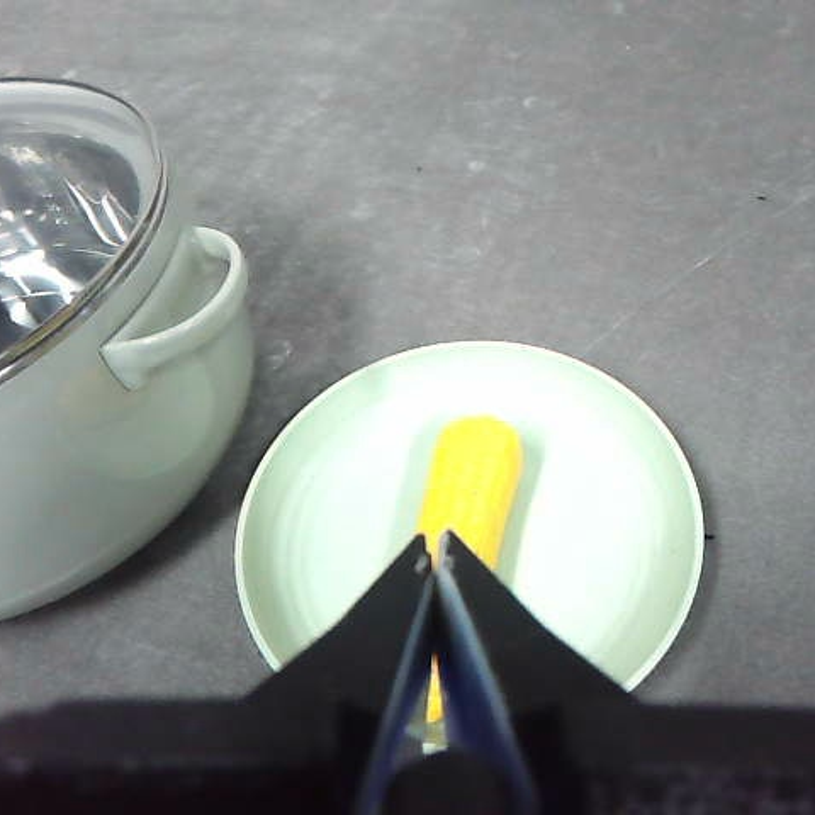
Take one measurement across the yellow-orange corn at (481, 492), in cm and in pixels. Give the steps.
True span ≈ 3.7 cm
Edge pixels: (428, 481), (511, 499)
Span in the image = sqrt((511 - 428)^2 + (499 - 481)^2) = 85 px
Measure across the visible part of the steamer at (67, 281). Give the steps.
True span ≈ 24.5 cm
Edge pixels: (67, 82), (67, 593)
Span in the image = 593 - 82 = 511 px
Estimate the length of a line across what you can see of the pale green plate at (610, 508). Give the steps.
True span ≈ 20.0 cm
Edge pixels: (244, 498), (703, 522)
Span in the image = sqrt((703 - 244)^2 + (522 - 498)^2) = 460 px
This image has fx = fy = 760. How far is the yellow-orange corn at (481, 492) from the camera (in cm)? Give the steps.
Depth = focal length * true span / span in the image = 760 * 3.7 / 85 = 33.1 cm
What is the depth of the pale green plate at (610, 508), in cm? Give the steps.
Depth = focal length * true span / span in the image = 760 * 20.0 / 460 = 33.0 cm
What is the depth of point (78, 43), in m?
0.741
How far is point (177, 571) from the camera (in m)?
0.362
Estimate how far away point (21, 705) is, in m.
0.328
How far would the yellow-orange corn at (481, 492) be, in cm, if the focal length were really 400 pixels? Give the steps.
Depth = focal length * true span / span in the image = 400 * 3.7 / 85 = 17.4 cm
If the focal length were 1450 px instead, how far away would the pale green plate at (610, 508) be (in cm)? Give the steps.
Depth = focal length * true span / span in the image = 1450 * 20.0 / 460 = 63.0 cm
